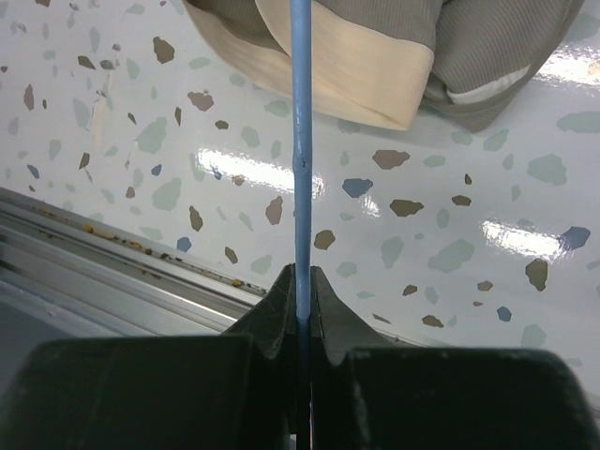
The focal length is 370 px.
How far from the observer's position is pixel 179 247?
0.958 ft

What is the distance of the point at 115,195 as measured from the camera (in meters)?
0.301

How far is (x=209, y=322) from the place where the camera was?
0.979 feet

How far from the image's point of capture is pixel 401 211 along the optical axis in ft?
0.737

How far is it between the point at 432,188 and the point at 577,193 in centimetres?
7.3

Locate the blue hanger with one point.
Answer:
(300,141)

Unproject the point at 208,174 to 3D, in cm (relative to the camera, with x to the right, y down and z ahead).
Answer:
(-7.1, -4.0, 26.5)

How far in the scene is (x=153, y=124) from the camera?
27.0cm

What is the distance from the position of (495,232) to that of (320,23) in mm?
148

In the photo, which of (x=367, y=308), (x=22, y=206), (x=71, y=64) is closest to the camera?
(x=367, y=308)

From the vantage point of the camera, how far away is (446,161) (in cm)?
20.9

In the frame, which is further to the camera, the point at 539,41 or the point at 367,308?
the point at 367,308

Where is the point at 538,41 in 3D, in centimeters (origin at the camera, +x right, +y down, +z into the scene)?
(10.7, -8.8, 16.9)

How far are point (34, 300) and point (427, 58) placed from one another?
419mm

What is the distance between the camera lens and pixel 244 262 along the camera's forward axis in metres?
0.274

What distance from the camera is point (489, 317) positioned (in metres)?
0.223

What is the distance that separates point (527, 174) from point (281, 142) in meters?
0.144

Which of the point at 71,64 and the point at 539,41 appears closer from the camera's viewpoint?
the point at 539,41
